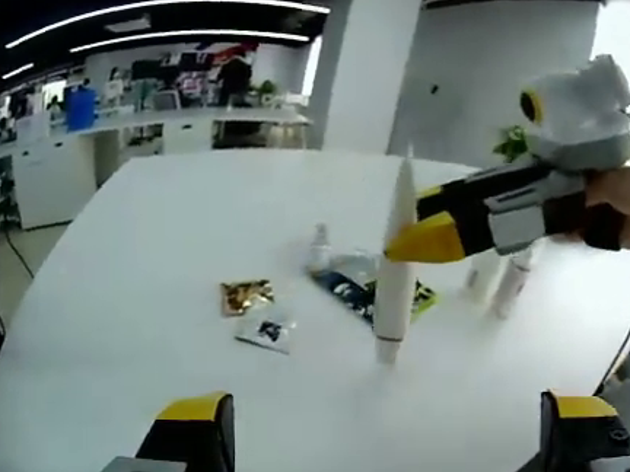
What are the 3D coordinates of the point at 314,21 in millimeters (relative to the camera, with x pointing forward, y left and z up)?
(4947, 256, 4165)

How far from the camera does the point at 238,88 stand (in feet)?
12.195

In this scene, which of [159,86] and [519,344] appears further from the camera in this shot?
[159,86]

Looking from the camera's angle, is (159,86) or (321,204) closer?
(321,204)

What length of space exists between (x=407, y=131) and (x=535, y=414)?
361.8 cm

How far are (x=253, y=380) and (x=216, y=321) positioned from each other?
0.301 ft

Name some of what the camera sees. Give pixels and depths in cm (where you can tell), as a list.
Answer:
- round white table (174, 242): 46.6 cm
- tall white tube (394, 278): 20.7 cm
- small clear bottle (318, 249)

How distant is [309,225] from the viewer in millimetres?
562

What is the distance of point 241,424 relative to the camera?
0.212 meters

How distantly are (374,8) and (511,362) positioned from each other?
2.991 metres

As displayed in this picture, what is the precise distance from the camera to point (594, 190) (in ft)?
0.420

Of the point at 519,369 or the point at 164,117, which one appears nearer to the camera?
the point at 519,369

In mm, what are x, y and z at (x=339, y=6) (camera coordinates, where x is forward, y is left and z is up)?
(2409, -91, 2253)

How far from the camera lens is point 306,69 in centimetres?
546.5

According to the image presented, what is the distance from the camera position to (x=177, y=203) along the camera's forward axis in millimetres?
609

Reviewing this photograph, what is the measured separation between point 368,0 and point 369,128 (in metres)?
1.316

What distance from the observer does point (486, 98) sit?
2353 millimetres

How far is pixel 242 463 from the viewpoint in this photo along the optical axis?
7.09 inches
